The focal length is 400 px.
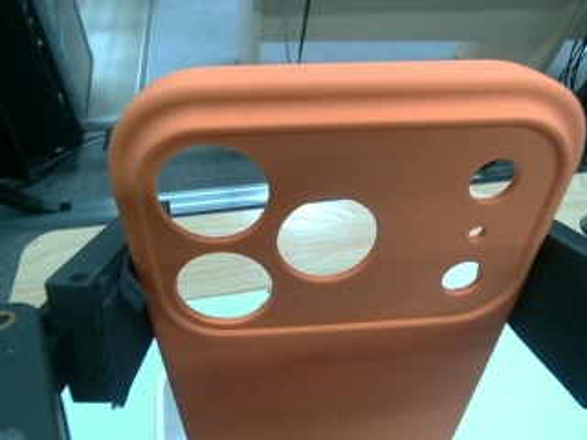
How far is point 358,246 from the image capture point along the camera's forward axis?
0.368 m

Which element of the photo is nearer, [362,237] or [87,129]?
[362,237]

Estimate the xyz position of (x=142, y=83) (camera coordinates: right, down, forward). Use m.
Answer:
(-0.694, -0.627, 1.797)

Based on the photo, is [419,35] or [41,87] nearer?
[41,87]

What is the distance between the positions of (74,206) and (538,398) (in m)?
1.310

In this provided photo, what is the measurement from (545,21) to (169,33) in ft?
5.796

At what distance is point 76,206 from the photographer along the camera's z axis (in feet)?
4.078

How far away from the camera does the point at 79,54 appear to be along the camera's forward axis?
1521 mm

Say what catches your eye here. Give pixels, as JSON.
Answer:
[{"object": "orange phone case", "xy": [347, 275]}]

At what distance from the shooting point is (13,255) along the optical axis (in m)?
1.099

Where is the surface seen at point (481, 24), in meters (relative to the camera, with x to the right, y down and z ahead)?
(0.697, -0.725, 1.478)

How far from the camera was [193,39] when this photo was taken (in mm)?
2113

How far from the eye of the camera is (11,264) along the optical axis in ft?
3.538

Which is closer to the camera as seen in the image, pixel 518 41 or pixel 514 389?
pixel 514 389

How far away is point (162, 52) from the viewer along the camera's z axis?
6.567ft

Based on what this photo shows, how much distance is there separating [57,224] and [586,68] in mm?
2357

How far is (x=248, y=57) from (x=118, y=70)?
0.767m

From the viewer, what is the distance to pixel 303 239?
368 millimetres
